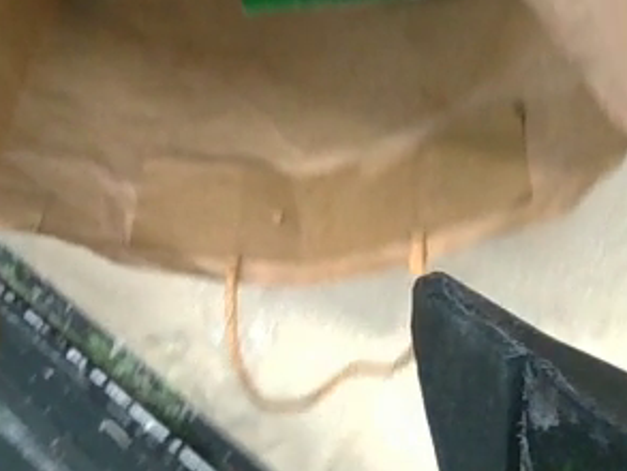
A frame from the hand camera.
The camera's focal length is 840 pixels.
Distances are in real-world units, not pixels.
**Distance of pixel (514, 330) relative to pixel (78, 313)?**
Close to 391 mm.

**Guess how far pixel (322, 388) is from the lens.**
419 mm or so.

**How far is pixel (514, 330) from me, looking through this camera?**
Maybe 118 mm.

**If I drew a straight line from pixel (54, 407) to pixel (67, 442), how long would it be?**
Around 21 mm, point to point.

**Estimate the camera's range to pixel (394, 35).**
I'd estimate 342 mm.

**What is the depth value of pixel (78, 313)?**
Close to 472 mm.

